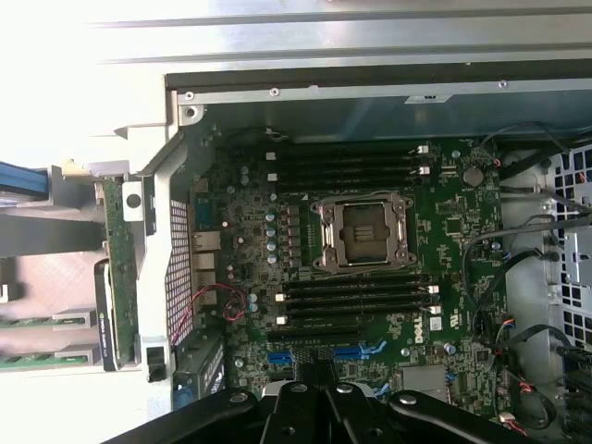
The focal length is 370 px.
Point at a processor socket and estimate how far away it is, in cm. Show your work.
Pixel: (364, 227)
Endpoints: (323, 235), (406, 230)
Size in pixels = sqrt((406 - 323)^2 + (235 - 230)^2) = 83 px
True size ≈ 8.2 cm
Distance from the camera = focal length * true size / size in pixels = 370 * 8.2 / 83 = 36.6 cm
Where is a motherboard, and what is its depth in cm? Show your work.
Pixel: (339, 238)
Endpoints: (192, 267), (459, 277)
Size in pixels = sqrt((459 - 192)^2 + (277 - 267)^2) = 267 px
True size ≈ 26.0 cm
Distance from the camera = focal length * true size / size in pixels = 370 * 26.0 / 267 = 36.0 cm
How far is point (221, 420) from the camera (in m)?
0.09
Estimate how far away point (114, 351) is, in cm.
29.6
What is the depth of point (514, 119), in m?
0.31
